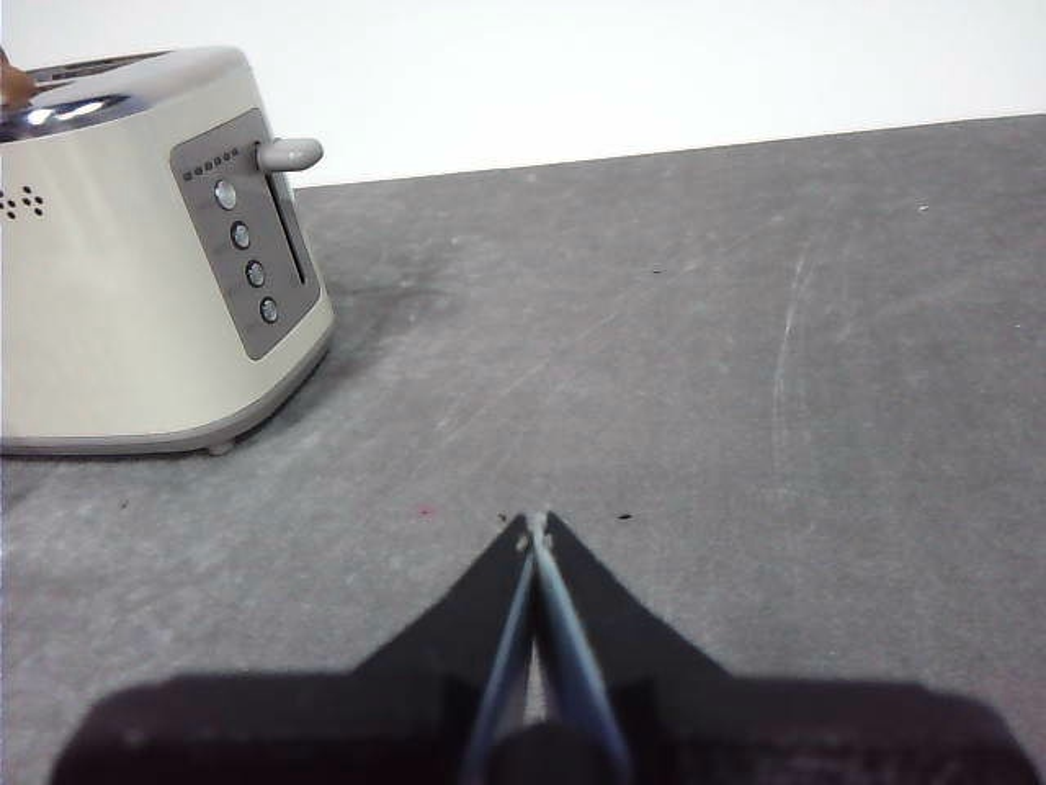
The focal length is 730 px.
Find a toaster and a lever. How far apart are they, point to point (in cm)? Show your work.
Toaster: at (169, 314), depth ~ 34.1 cm
Lever: at (281, 154), depth ~ 37.1 cm
Difference across the image ~ 9.3 cm
Depth difference = 37.1 - 34.1 = 3.0 cm
Straight-line distance = sqrt(difference across the image**2 + depth difference**2) = sqrt(9.3**2 + 3.0**2) = 9.8 cm
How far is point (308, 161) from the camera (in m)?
0.374
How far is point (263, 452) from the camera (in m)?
0.388
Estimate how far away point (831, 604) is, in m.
0.256
